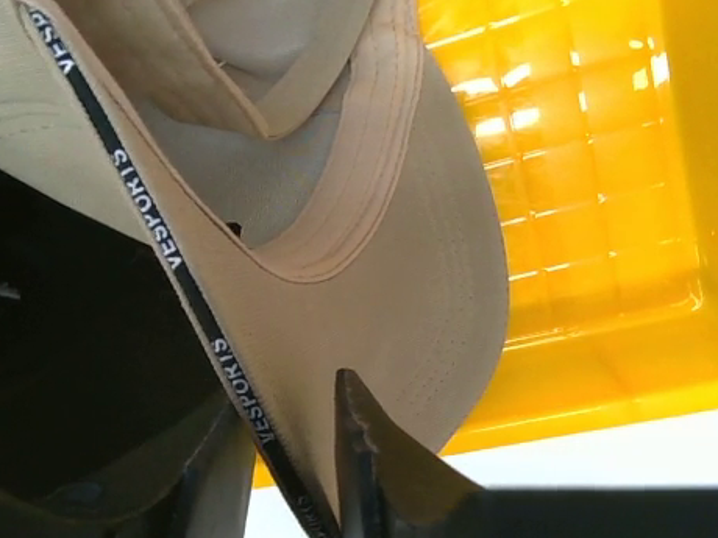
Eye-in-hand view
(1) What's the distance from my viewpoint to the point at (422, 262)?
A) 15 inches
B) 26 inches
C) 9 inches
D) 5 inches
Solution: C
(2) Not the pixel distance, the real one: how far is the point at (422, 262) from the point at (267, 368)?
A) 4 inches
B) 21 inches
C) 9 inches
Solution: A
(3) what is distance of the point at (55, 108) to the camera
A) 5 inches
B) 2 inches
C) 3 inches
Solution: A
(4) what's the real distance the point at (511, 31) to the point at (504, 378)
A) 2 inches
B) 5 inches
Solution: B
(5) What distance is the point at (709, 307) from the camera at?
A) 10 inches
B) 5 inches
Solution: A
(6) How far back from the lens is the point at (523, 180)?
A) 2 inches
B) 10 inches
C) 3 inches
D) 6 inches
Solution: B
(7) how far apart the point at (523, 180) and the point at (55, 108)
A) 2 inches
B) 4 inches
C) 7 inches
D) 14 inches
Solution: C
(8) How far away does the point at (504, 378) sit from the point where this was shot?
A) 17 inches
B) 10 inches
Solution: B
